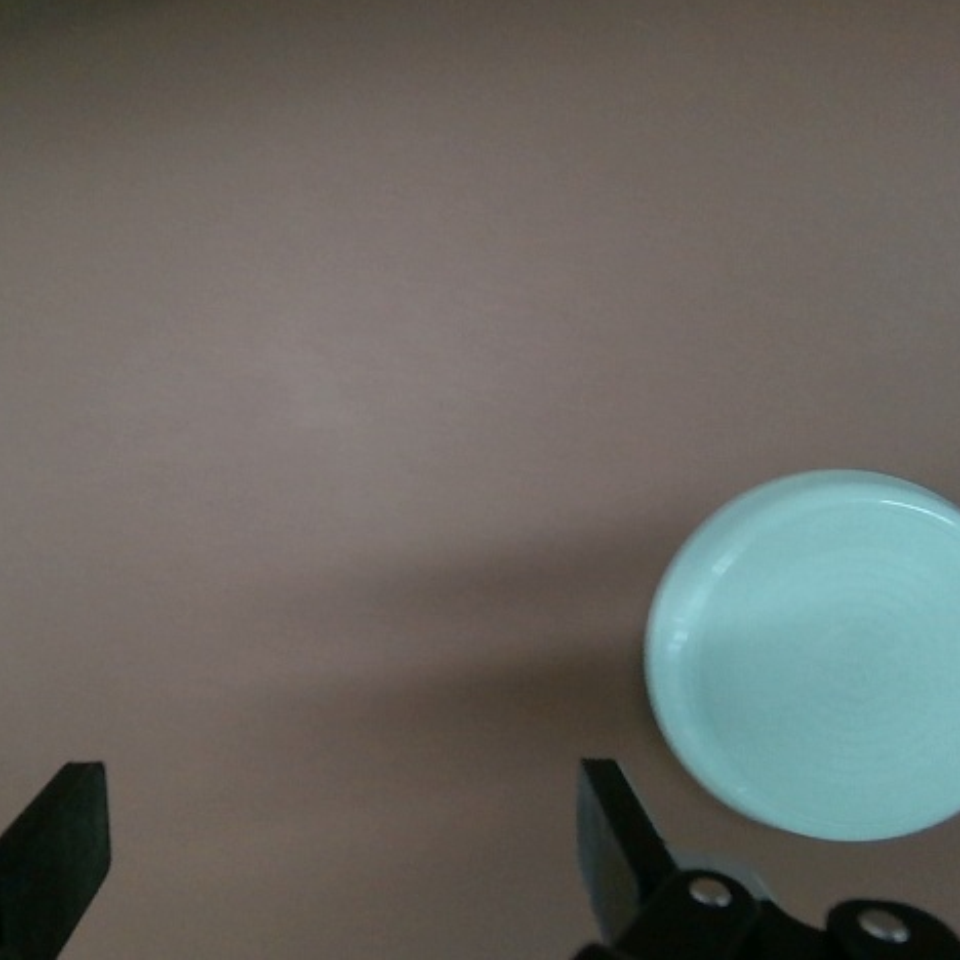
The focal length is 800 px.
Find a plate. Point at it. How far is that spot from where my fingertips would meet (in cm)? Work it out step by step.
Where the fingertips would meet: pixel (342, 777), depth: about 16.4 cm
Plate: pixel (844, 657), depth: about 36.2 cm
Forward = object depth - fingertip depth = 36.2 - 16.4 = 19.8 cm
Right of the fingertips: about 21.8 cm
Down from the fingertips: about 2.1 cm
Distance = sqrt(forward^2 + right^2 + down^2) = sqrt(19.8^2 + 21.8^2 + 2.1^2) = 29.5 cm
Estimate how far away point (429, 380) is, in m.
0.394
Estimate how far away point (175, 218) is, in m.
0.403
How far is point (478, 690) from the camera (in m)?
0.398
